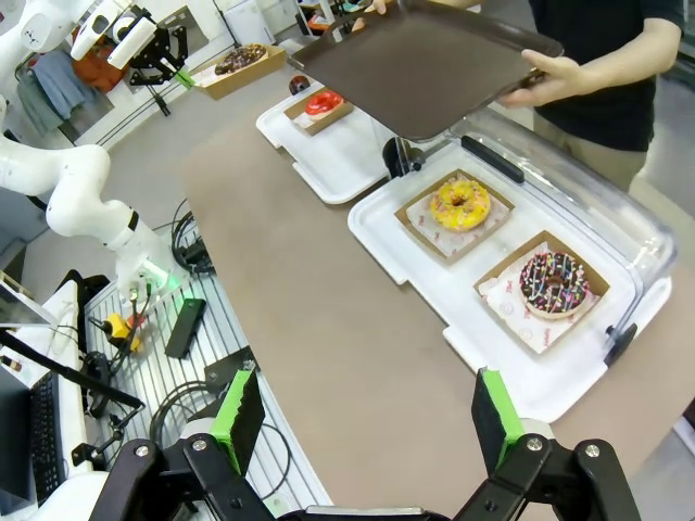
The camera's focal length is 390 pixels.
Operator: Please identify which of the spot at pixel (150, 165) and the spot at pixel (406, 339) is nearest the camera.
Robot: the spot at pixel (406, 339)
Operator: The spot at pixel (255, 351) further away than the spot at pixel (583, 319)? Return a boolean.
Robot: true
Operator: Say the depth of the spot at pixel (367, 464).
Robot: 17.7 in
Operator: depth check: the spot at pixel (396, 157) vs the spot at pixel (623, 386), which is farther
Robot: the spot at pixel (396, 157)
